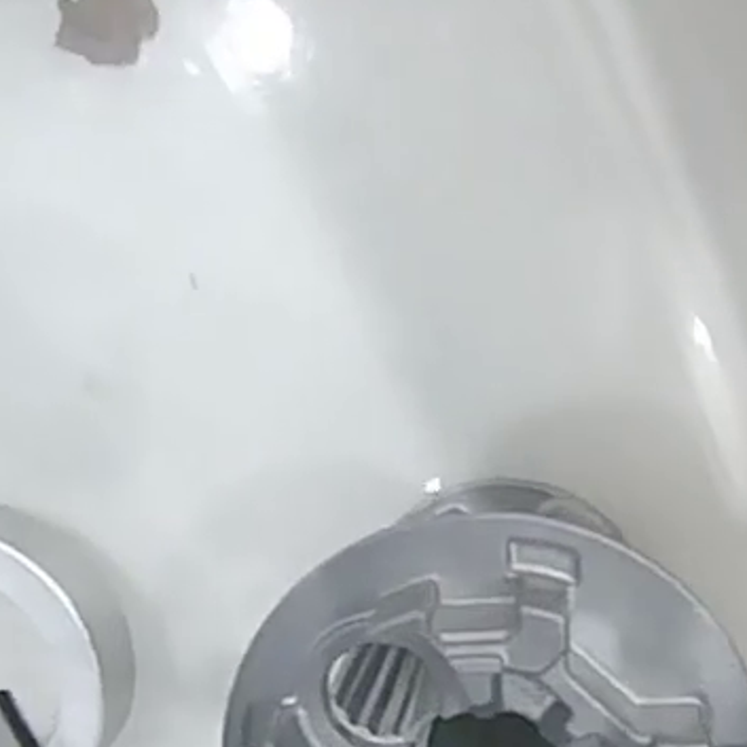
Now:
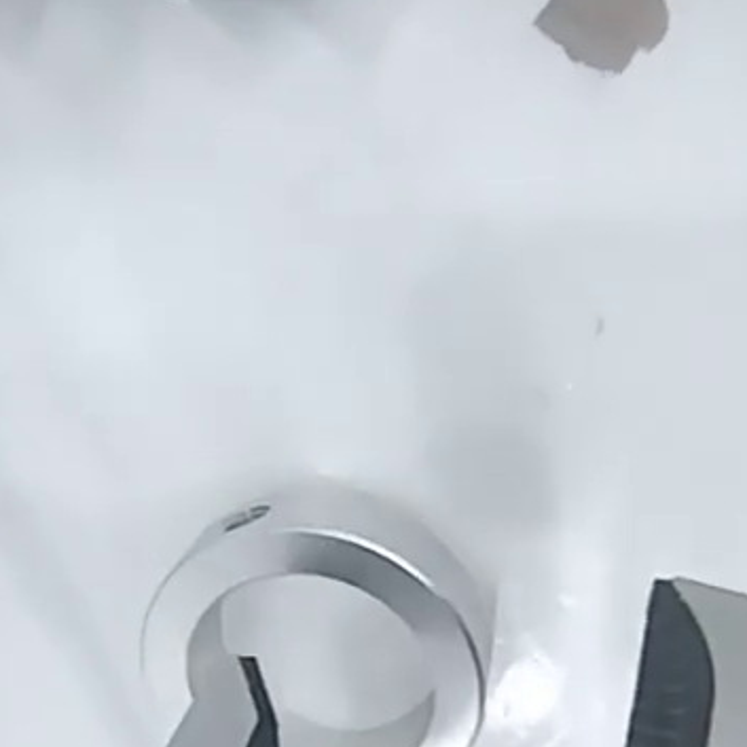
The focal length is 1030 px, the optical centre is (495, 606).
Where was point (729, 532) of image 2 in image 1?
[329, 448]
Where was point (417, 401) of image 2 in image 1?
[20, 396]
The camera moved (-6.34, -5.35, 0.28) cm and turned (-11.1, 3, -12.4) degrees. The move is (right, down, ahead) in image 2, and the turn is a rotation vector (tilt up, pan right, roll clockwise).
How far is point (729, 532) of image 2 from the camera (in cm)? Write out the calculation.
Match in image 1: (329, 448)
Lens distortion: small
With the camera's turn undone = (329, 448) rotated by (11.1, -3, 12.4) degrees = (326, 193)
Shift in x = 326 - 729 = -403 px
Pixels from centre = 326 - 495 = -169 px
Depth = (focal length · move right - pixels from centre · move ahead) / shift = (1030 · (-6.34) - (-169) · 0.28) / (-403) = (-6530.2 - (-47.32)) / (-403) = -6482.88 / (-403) = 16.1 cm
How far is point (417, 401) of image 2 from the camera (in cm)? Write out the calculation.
Match in image 1: (20, 396)
Lens distortion: small
With the camera's turn undone = (20, 396) rotated by (11.1, -3, 12.4) degrees = (1, 53)
Shift in x = 1 - 417 = -416 px
Pixels from centre = 1 - 495 = -494 px
Depth = (focal length · move right - pixels from centre · move ahead) / shift = (1030 · (-6.34) - (-494) · 0.28) / (-416) = (-6530.2 - (-138.32)) / (-416) = -6391.88 / (-416) = 15.4 cm
